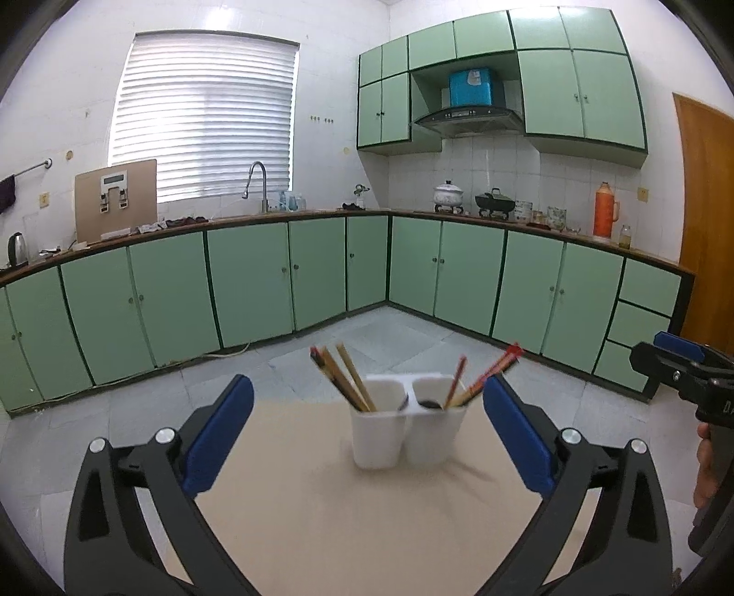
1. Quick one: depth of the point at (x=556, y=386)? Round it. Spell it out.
One hundred twenty-five centimetres.
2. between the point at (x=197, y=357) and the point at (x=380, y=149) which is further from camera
The point at (x=380, y=149).
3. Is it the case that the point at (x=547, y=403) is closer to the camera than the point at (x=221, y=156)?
Yes.
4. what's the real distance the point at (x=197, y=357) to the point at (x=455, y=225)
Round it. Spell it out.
One hundred eighty-two centimetres.
